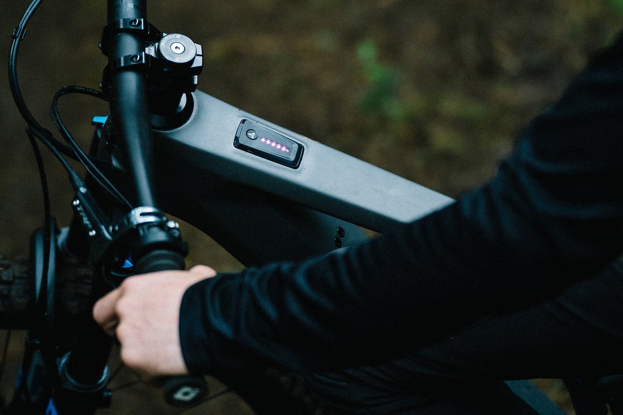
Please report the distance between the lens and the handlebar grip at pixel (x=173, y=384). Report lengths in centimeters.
67.1 centimeters

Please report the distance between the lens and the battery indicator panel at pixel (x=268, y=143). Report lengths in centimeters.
96.2 centimeters

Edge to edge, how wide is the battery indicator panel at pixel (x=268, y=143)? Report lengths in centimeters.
3.0 centimeters

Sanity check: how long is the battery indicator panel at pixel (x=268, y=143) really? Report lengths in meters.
0.074 meters

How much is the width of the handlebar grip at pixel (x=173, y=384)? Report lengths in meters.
0.029 meters

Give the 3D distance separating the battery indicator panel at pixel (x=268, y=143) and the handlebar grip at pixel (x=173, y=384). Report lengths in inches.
14.1 inches

